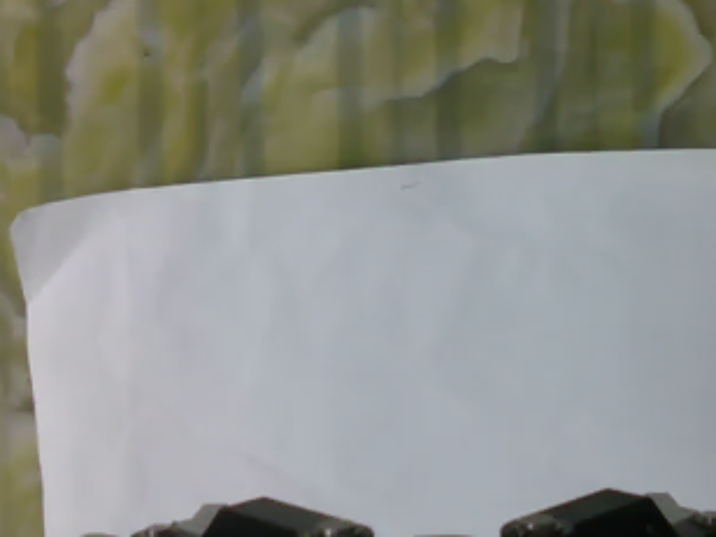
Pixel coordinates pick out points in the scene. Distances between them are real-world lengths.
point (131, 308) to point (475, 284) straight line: 13.8 centimeters
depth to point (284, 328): 42.8 centimeters
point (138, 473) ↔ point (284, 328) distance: 8.1 centimeters
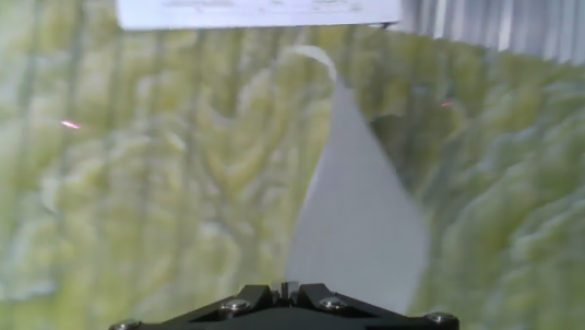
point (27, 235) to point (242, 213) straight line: 21.2 centimeters
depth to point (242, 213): 52.3 centimeters
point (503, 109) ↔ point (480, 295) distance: 21.2 centimeters
